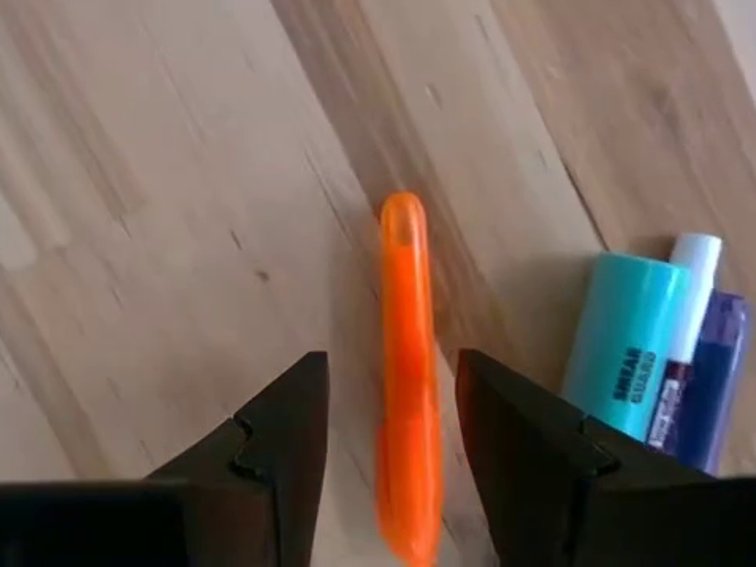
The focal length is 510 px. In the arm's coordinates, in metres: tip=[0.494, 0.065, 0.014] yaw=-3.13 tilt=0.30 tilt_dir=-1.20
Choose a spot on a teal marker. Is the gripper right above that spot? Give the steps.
Teal marker: at (628, 353)
Where the gripper would land: (399, 360)
Gap right in the image: about 0.048 m
Gap up in the image: about 0.004 m
Image right, in the arm's axes = (cos(yaw), sin(yaw)) = (cos(-3.13), sin(-3.13)) = (-1.000, -0.012)
Image up, in the arm's axes = (-sin(yaw), cos(yaw)) = (0.012, -1.000)
Move = gap right * image right + gap up * image up = 0.048 * (-1.000, -0.012) + 0.004 * (0.012, -1.000) = (-0.048, -0.005) m
New position = tip + move = (0.494, 0.065) + (-0.048, -0.005) = (0.446, 0.060) m
Length of the move = sqrt((-0.048)^2 + (-0.005)^2) = 0.048 m
Lined up (within 0.02 m)? 0.048 >= 0.02, so no
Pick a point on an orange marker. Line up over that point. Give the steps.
Orange marker: at (406, 377)
Where the gripper would land: (399, 360)
Gap right in the image: about 0.001 m
Gap up in the image: about -0.004 m
Image right, in the arm's axes = (cos(yaw), sin(yaw)) = (cos(-3.13), sin(-3.13)) = (-1.000, -0.012)
Image up, in the arm's axes = (-sin(yaw), cos(yaw)) = (0.012, -1.000)
Move = gap right * image right + gap up * image up = 0.001 * (-1.000, -0.012) + (-0.004) * (0.012, -1.000) = (-0.001, 0.004) m
New position = tip + move = (0.494, 0.065) + (-0.001, 0.004) = (0.493, 0.069) m
Length of the move = sqrt((-0.001)^2 + 0.004^2) = 0.004 m
Lined up before the move (within 0.02 m)? 0.004 < 0.02, so yes
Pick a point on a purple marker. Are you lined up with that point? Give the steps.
Purple marker: at (712, 369)
Where the gripper would land: (399, 360)
Gap right in the image: about 0.070 m
Gap up in the image: about -0.001 m
Image right, in the arm's axes = (cos(yaw), sin(yaw)) = (cos(-3.13), sin(-3.13)) = (-1.000, -0.012)
Image up, in the arm's axes = (-sin(yaw), cos(yaw)) = (0.012, -1.000)
Move = gap right * image right + gap up * image up = 0.070 * (-1.000, -0.012) + (-0.001) * (0.012, -1.000) = (-0.070, 0.000) m
New position = tip + move = (0.494, 0.065) + (-0.070, 0.000) = (0.424, 0.065) m
Length of the move = sqrt((-0.070)^2 + 0.000^2) = 0.070 m
Lined up (within 0.02 m)? 0.070 >= 0.02, so no
